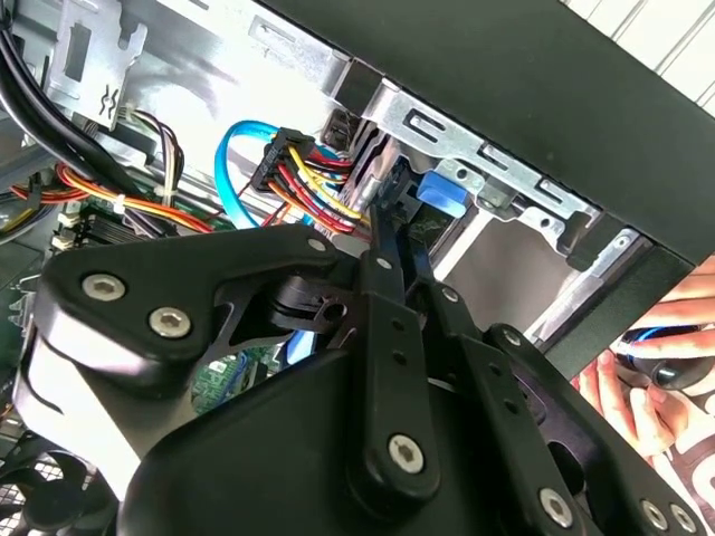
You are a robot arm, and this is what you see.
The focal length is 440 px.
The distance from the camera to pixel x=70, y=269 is 2.7 in.
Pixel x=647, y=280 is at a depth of 5.8 in.
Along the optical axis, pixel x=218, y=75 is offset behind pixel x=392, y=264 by 6.0 in.
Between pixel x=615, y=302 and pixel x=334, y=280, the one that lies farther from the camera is pixel x=615, y=302.
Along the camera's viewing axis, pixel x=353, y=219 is 6.3 in out.
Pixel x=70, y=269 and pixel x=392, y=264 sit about 3.0 in from each other.
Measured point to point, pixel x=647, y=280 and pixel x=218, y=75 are 10.0 in apart.
